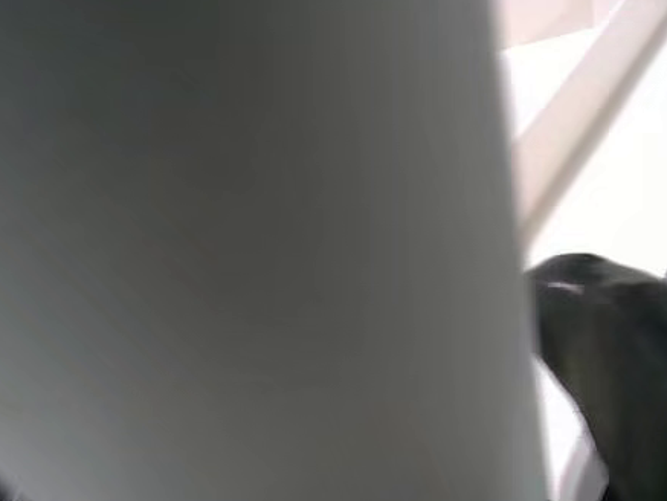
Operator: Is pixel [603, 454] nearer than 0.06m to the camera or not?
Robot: no
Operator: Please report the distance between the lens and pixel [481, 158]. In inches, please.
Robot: Around 3in.
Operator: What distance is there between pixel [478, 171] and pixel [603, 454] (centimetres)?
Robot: Looks like 4cm.
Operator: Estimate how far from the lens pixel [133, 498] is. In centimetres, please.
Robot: About 7cm from the camera.
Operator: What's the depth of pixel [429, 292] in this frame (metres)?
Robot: Roughly 0.07m from the viewpoint.
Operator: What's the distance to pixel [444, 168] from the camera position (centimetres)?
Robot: Close to 7cm.
